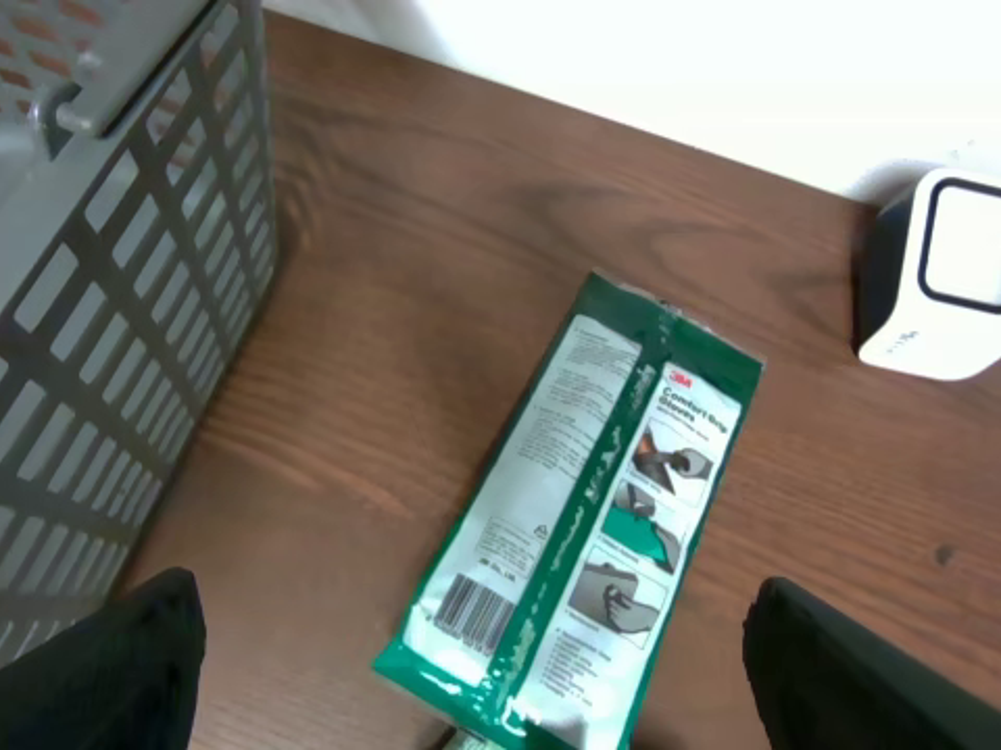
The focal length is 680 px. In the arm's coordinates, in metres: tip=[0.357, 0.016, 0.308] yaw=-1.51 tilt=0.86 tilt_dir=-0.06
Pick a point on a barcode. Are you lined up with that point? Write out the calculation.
Barcode: at (472, 615)
Where the gripper would land if lowered straight down: (401, 647)
Offset right in the image ≈ 0.037 m
Offset up in the image ≈ 0.016 m
Image right, in the arm's axes = (cos(yaw), sin(yaw)) = (cos(-1.51), sin(-1.51)) = (0.061, -0.998)
Image up, in the arm's axes = (-sin(yaw), cos(yaw)) = (0.998, 0.061)
Move = offset right · image right + offset up · image up = 0.037 · (0.061, -0.998) + 0.016 · (0.998, 0.061) = (0.018, -0.036) m
Goal = tip + move = (0.357, 0.016) + (0.018, -0.036) = (0.375, -0.020) m
Distance to move = √(0.018² + (-0.036)²) = 0.040 m
Lined up (within 0.02 m)? 0.040 ≥ 0.02, so no
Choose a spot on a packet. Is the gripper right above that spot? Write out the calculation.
Packet: at (520, 648)
Where the gripper would land if lowered straight down: (401, 647)
Offset right in the image ≈ 0.063 m
Offset up in the image ≈ -0.001 m
Image right, in the arm's axes = (cos(yaw), sin(yaw)) = (cos(-1.51), sin(-1.51)) = (0.061, -0.998)
Image up, in the arm's axes = (-sin(yaw), cos(yaw)) = (0.998, 0.061)
Move = offset right · image right + offset up · image up = 0.063 · (0.061, -0.998) + (-0.001) · (0.998, 0.061) = (0.003, -0.063) m
Goal = tip + move = (0.357, 0.016) + (0.003, -0.063) = (0.360, -0.047) m
Distance to move = √(0.003² + (-0.063)²) = 0.063 m
Lined up (within 0.02 m)? 0.063 ≥ 0.02, so no
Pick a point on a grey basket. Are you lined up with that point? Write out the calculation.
Grey basket: at (23, 405)
Where the gripper would land if lowered straight down: (401, 647)
Offset right in the image ≈ -0.124 m
Offset up in the image ≈ 0.065 m
Image right, in the arm's axes = (cos(yaw), sin(yaw)) = (cos(-1.51), sin(-1.51)) = (0.061, -0.998)
Image up, in the arm's axes = (-sin(yaw), cos(yaw)) = (0.998, 0.061)
Move = offset right · image right + offset up · image up = -0.124 · (0.061, -0.998) + 0.065 · (0.998, 0.061) = (0.057, 0.128) m
Goal = tip + move = (0.357, 0.016) + (0.057, 0.128) = (0.414, 0.144) m
Distance to move = √(0.057² + 0.128²) = 0.140 m
Lined up (within 0.02 m)? 0.140 ≥ 0.02, so no
